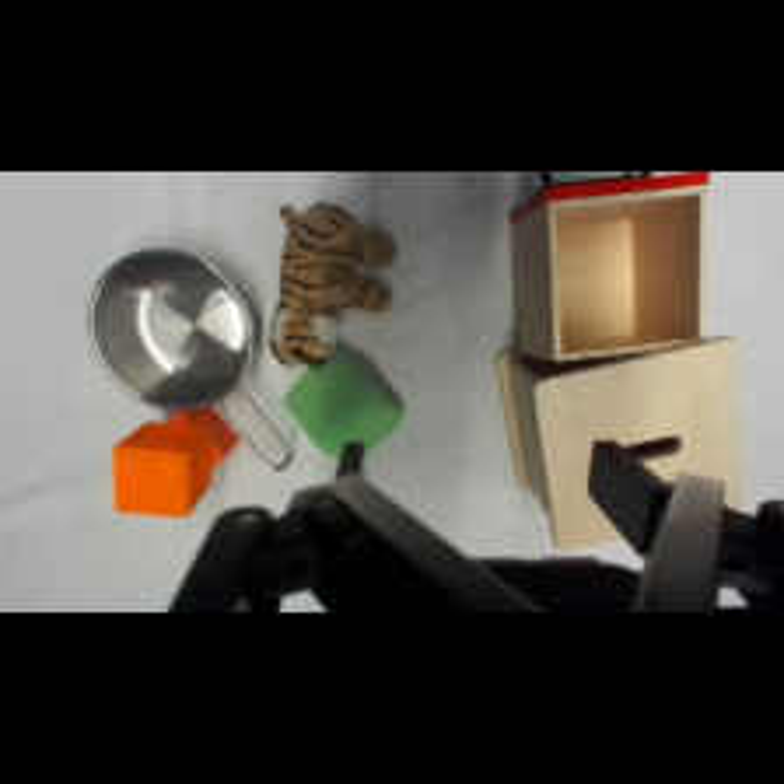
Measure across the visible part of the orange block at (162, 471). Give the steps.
Actual size ~ 7.5 cm
Edges: (162, 425), (162, 516)
Apparent size = 516 - 425 = 91 px
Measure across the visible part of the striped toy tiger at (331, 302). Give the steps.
Actual size ~ 12.2 cm
Edges: (327, 360), (340, 206)
Apparent size = sqrt((340 - 327)**2 + (360 - 206)**2) = 155 px
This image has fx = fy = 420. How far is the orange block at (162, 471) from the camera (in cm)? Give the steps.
Depth = focal length * actual size / apparent size = 420 * 7.5 / 91 = 34.6 cm
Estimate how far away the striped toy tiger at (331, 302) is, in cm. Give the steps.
Depth = focal length * actual size / apparent size = 420 * 12.2 / 155 = 33.1 cm
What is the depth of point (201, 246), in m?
0.38
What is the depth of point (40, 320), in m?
0.39
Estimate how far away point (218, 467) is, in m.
0.44
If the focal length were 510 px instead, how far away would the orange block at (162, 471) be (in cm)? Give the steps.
Depth = focal length * actual size / apparent size = 510 * 7.5 / 91 = 42.0 cm
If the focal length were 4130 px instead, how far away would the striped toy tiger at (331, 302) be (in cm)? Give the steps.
Depth = focal length * actual size / apparent size = 4130 * 12.2 / 155 = 325.1 cm
